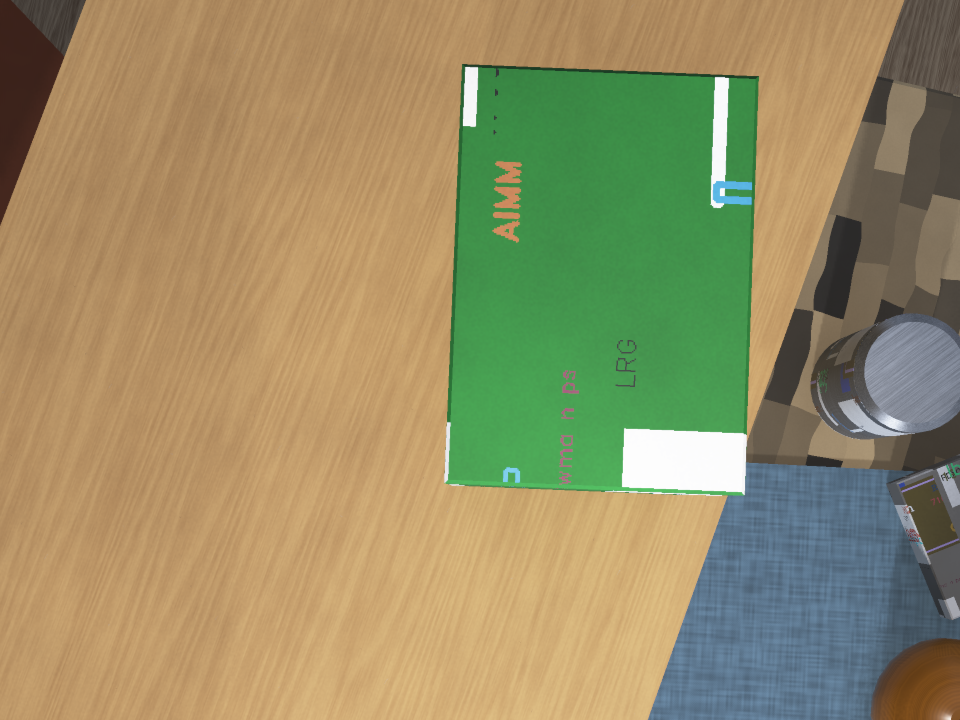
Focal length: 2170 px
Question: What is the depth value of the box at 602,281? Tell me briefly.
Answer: The depth is 0.471 metres.

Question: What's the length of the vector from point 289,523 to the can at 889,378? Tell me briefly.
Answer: approx 0.406 metres

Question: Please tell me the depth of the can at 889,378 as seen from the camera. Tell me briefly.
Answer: Depth: 0.959 metres.

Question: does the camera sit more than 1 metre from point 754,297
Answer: no

